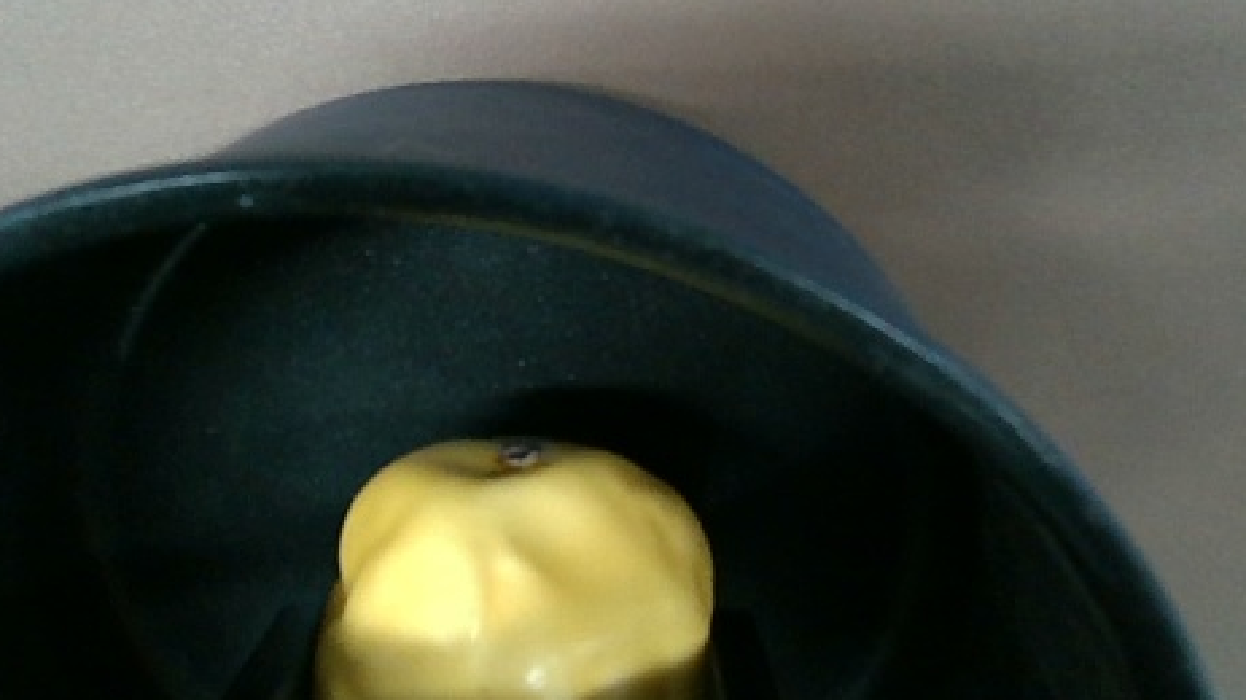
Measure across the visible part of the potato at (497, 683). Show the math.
Real span: about 5.1 cm
Edges: (316, 683), (703, 683)
Span in pixels = 703 - 316 = 387 px
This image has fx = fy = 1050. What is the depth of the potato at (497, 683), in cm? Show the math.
Distance from the camera = focal length * real span / span in pixels = 1050 * 5.1 / 387 = 13.8 cm
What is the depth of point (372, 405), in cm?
18.0
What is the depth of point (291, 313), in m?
0.176
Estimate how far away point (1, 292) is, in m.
0.136
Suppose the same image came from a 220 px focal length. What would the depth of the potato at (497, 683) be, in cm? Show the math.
Distance from the camera = focal length * real span / span in pixels = 220 * 5.1 / 387 = 2.9 cm
